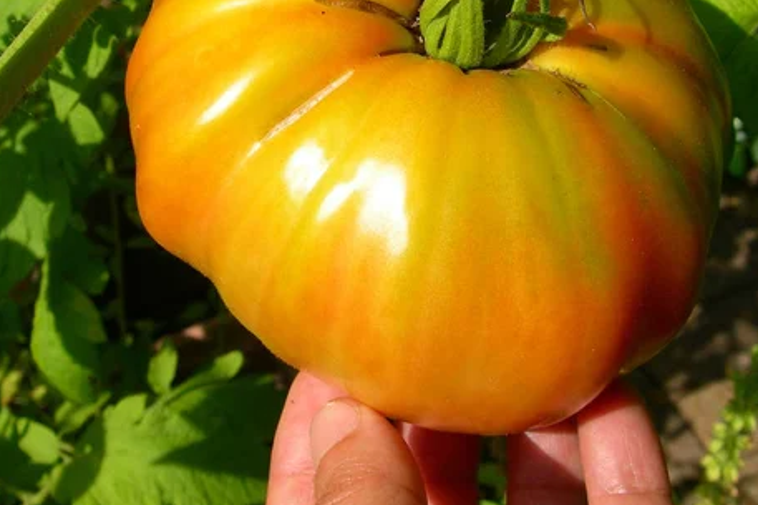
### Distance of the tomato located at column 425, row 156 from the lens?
I'd say 275 mm.

